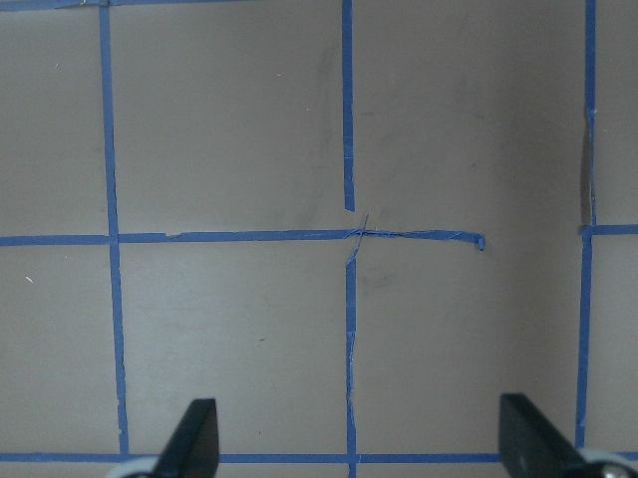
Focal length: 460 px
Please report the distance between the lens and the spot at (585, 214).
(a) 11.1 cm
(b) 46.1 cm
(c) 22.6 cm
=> b
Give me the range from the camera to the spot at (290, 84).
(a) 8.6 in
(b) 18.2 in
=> b
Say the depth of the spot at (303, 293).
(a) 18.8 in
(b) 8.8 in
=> a
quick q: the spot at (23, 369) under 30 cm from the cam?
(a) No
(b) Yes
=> a
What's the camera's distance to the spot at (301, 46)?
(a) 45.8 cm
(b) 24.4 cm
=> a
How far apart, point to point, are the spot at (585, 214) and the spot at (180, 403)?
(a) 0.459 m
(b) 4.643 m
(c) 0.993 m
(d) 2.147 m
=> a
